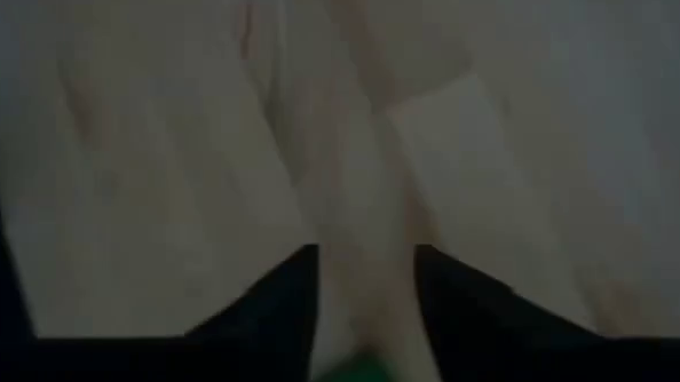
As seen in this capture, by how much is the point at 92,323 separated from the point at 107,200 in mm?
58

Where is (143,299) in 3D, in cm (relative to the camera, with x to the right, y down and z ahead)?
(-9.1, 5.0, 17.0)

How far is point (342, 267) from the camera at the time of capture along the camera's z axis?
15.9 cm

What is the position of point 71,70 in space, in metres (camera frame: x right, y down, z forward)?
(-0.137, -0.062, 0.185)

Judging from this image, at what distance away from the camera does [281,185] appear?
6.52 inches

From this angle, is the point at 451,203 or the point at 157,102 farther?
the point at 157,102

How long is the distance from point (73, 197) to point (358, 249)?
0.142 meters

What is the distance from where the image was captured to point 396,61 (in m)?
0.163

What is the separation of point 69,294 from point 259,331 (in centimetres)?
16.9

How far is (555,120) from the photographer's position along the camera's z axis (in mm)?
153

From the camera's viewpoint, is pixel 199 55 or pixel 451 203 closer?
pixel 451 203

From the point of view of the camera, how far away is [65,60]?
0.186 m

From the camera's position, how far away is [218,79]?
17.4 cm

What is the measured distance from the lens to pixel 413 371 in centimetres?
15.2

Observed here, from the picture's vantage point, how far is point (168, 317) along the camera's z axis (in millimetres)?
167

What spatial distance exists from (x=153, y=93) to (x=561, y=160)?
0.186 metres

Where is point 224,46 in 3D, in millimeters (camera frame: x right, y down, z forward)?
(-55, -69, 175)

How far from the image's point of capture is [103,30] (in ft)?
0.606

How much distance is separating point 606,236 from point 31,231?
0.858ft

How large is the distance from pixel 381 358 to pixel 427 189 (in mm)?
73

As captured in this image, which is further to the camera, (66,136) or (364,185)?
(66,136)
